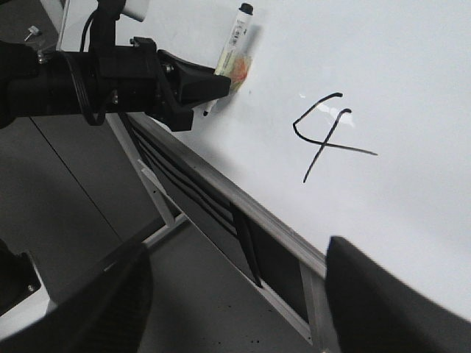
- Vertical direction from the gripper axis to the bare whiteboard seen at [394, 56] in wrist view: up
- the marker seen at [236, 40] depth along approach from the fingertips (m): 0.304
- camera-to-bare whiteboard seen at [394, 56] distance (m): 0.285
- the bare whiteboard seen at [394, 56] L-R distance from jaws (m; positive means right): 0.125
- Cam-frame gripper up/down to face the marker seen at [236, 40]: up
